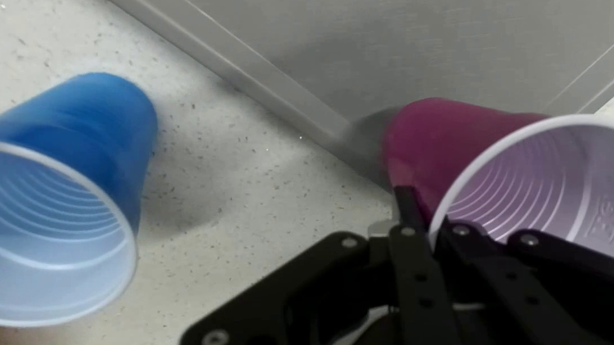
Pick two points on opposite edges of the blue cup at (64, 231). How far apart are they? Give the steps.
Real span ≈ 12.0 cm
Endpoints: (64, 82), (64, 322)
Apparent span = 322 − 82 = 240 px
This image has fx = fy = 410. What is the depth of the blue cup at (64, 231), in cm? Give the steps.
Distance = focal length × real span / apparent span = 410 × 12.0 / 240 = 20.5 cm
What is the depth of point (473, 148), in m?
0.134
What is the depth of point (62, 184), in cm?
23.4
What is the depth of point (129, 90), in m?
0.240
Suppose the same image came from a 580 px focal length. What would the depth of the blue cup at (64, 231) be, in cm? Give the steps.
Distance = focal length × real span / apparent span = 580 × 12.0 / 240 = 29.0 cm
